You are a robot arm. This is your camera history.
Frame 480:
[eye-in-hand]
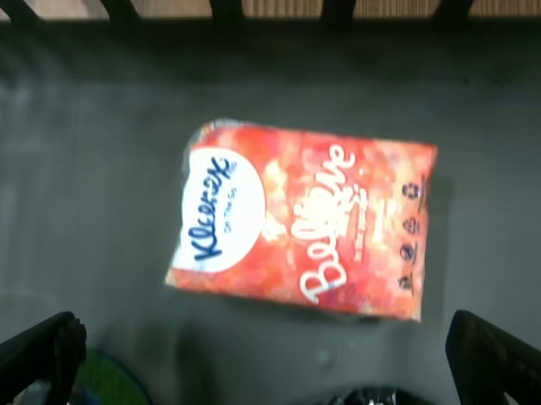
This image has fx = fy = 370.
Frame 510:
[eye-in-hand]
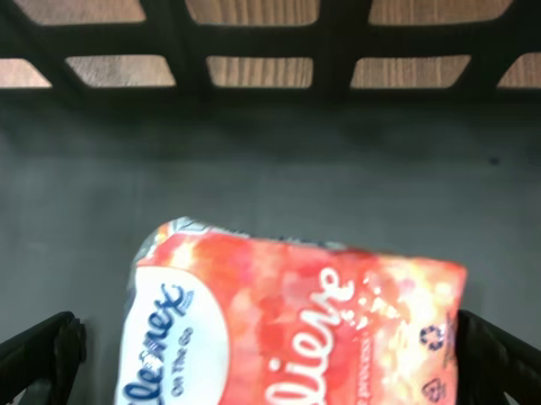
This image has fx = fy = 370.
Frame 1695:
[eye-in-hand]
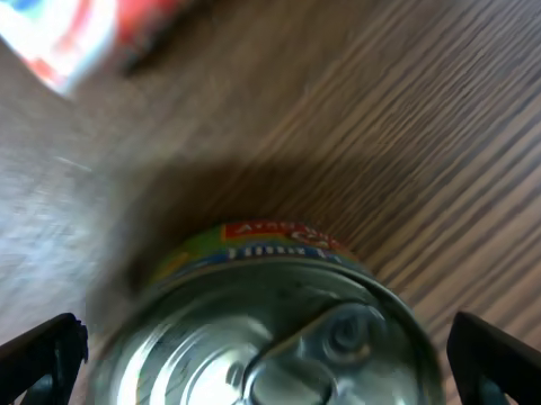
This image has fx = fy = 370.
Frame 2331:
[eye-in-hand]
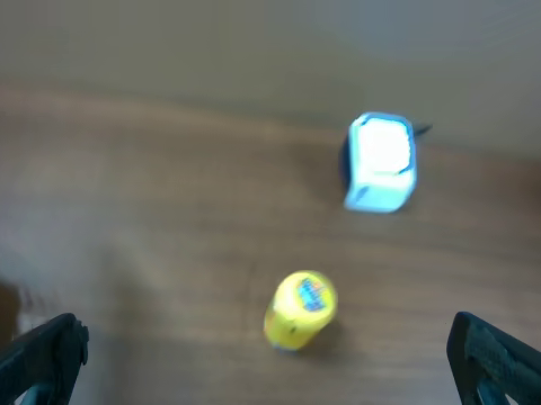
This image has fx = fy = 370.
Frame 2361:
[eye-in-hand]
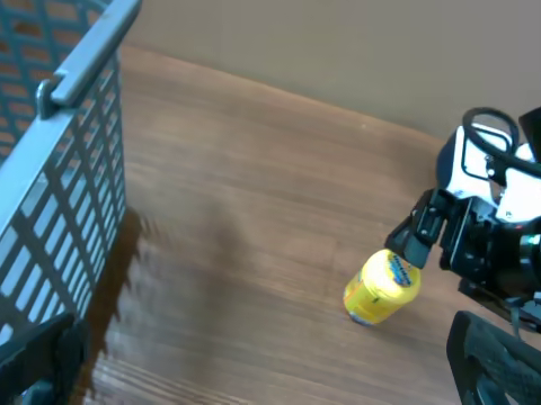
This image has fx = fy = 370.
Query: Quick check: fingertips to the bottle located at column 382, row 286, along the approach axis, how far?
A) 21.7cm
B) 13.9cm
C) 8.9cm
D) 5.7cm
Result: A)
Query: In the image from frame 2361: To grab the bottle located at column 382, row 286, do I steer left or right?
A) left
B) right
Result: B)
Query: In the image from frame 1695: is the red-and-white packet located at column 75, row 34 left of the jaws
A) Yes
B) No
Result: A)
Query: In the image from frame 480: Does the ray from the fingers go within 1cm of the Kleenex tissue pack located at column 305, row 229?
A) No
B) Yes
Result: A)
